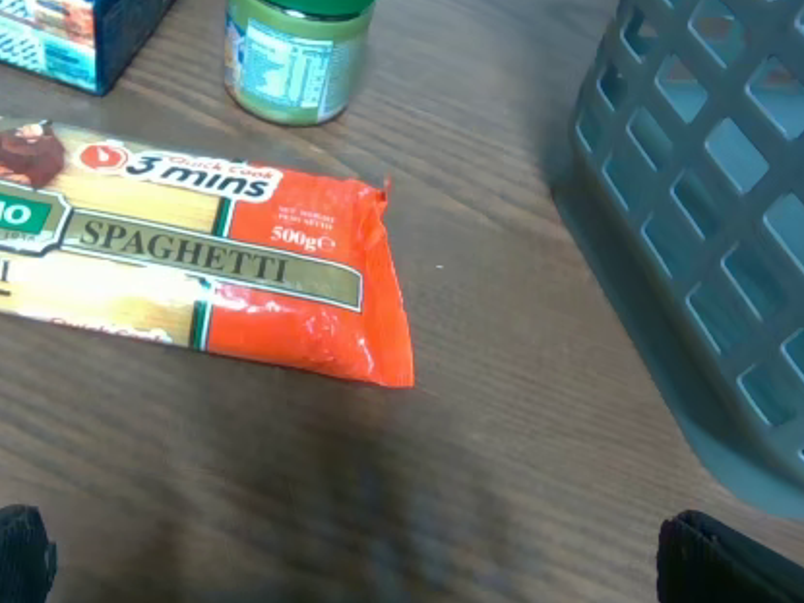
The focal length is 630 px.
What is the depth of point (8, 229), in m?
0.206
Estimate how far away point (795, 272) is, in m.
0.202
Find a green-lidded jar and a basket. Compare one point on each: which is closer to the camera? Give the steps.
Green-lidded jar: at (299, 10), depth ~ 26.2 cm
Basket: at (772, 119), depth ~ 20.2 cm
Comparison: 20.2 < 26.2
Closer: basket
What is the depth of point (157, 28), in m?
0.335
